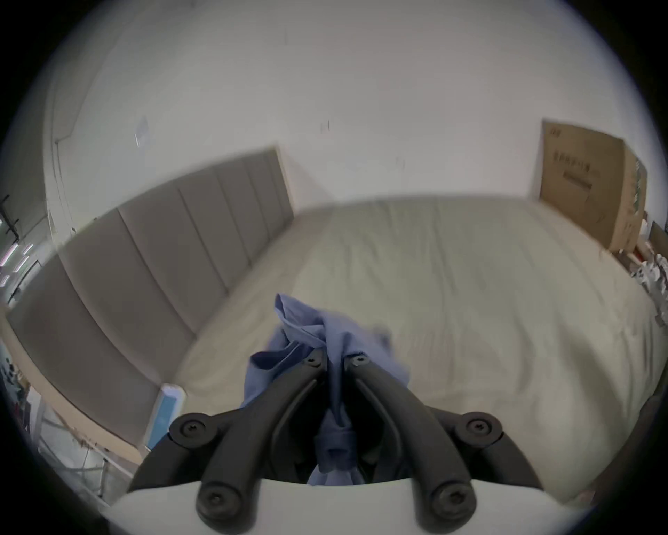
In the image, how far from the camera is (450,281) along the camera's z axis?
380 mm

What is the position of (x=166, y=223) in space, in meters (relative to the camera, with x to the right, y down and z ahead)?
(-0.365, -0.097, 0.321)

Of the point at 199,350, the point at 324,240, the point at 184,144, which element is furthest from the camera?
the point at 184,144

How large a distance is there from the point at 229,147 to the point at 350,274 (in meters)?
1.023

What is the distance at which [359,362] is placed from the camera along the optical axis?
0.289 ft

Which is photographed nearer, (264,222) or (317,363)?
(317,363)

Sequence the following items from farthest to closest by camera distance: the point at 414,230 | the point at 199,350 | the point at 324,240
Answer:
the point at 324,240, the point at 414,230, the point at 199,350

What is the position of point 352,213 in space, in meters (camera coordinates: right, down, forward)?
(0.081, -0.245, 0.856)

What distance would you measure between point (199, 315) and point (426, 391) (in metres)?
0.497

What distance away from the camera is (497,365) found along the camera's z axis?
20.7 cm

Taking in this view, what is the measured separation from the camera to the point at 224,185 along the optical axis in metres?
0.505

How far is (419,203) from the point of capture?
2.669 feet

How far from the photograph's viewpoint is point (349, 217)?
0.816 meters

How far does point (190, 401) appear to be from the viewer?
0.247 meters

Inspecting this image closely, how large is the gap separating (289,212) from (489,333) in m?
0.922

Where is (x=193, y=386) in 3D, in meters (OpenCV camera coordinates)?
(-0.275, 0.231, 0.275)

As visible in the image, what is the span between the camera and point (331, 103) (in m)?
0.719

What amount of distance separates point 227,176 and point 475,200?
1.041m

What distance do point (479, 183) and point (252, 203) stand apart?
1090 millimetres

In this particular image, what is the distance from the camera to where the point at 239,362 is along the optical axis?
0.322m

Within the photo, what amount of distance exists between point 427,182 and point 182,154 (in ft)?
4.931

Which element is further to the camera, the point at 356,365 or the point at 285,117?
the point at 285,117

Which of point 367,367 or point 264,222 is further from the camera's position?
point 264,222
